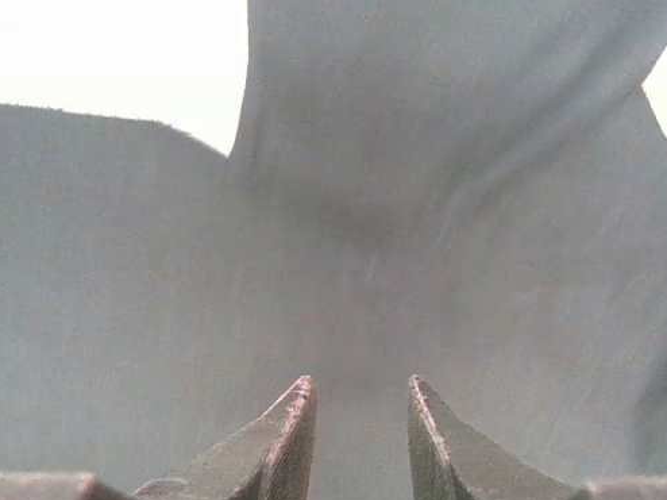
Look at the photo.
the shirt cloth seen at (380, 192) lateral position vs fingertips	right: 0.3 in
the shirt cloth seen at (380, 192) approach depth from the gripper tips	4.3 in
